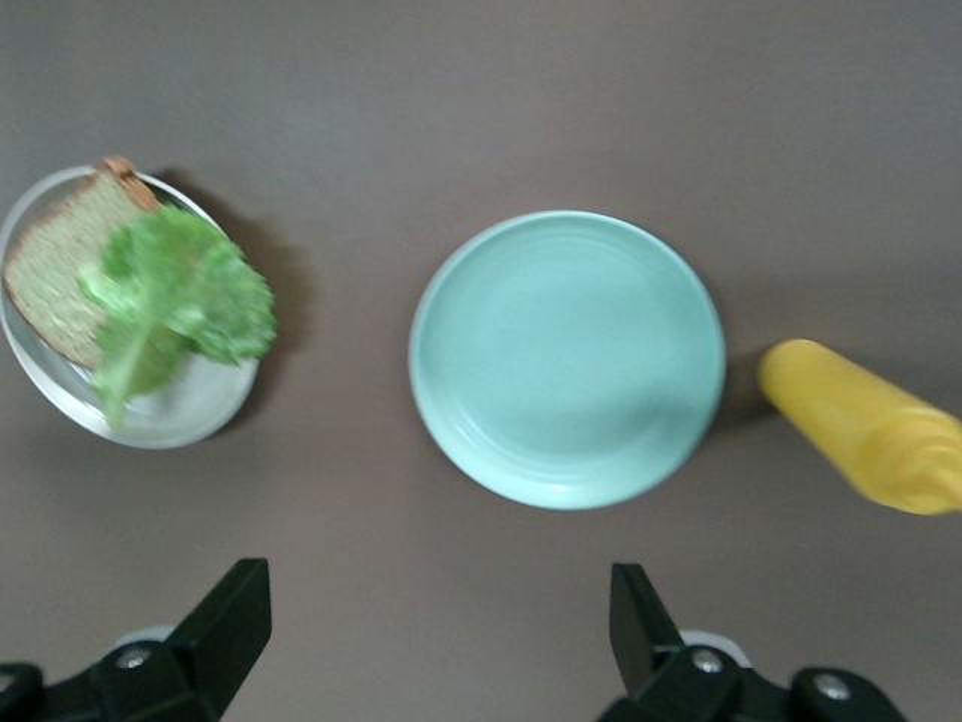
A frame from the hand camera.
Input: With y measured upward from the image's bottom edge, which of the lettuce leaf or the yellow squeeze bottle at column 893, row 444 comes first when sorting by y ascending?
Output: the yellow squeeze bottle
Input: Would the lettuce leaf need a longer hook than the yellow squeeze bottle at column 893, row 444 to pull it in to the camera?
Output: yes
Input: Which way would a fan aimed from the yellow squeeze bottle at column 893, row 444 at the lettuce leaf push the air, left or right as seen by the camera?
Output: left
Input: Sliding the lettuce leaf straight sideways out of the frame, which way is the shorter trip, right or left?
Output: left
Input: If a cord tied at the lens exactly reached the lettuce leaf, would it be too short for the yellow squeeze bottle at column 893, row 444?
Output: no
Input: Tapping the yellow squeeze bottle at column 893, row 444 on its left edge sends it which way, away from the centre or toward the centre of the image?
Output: away from the centre
